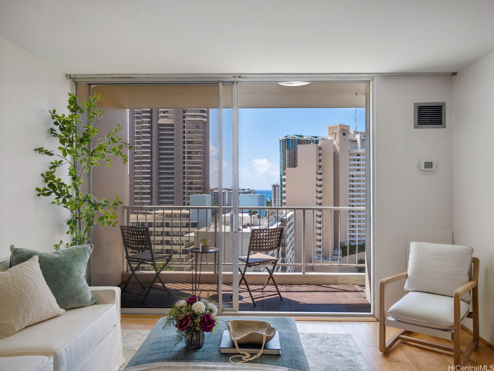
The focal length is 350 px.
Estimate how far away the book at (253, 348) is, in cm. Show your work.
Edges: (220, 342), (280, 343)
Real size ≈ 36.0 cm
Apparent size = √((280 - 220)² + (343 - 342)²) = 60 px
Depth = focal length · real size / apparent size = 350 · 36.0 / 60 = 210.0 cm
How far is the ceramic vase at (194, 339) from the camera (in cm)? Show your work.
Edges: (184, 339), (204, 339)
Real size ≈ 12.4 cm
Apparent size = 204 - 184 = 20 px
Depth = focal length · real size / apparent size = 350 · 12.4 / 20 = 217.0 cm
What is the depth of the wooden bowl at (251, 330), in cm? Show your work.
Edges: (228, 332), (275, 332)
Real size ≈ 31.3 cm
Apparent size = 275 - 228 = 47 px
Depth = focal length · real size / apparent size = 350 · 31.3 / 47 = 233.1 cm
